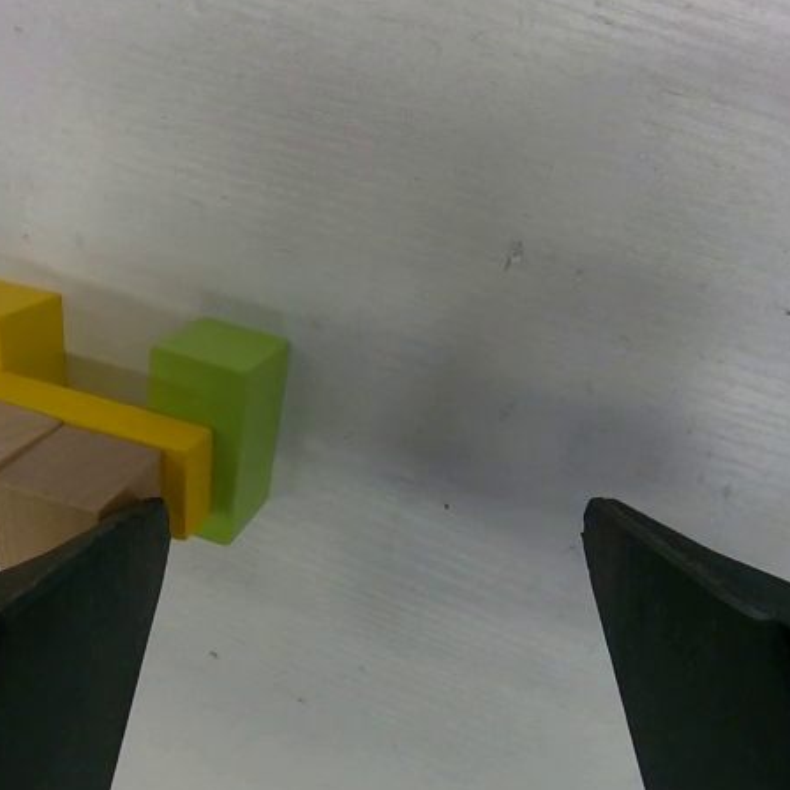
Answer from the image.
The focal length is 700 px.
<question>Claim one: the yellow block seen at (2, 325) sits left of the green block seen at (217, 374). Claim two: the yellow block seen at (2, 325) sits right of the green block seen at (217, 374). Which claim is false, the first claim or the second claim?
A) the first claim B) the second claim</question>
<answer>B) the second claim</answer>
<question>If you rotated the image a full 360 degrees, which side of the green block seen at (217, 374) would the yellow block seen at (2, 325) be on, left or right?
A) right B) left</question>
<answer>B) left</answer>
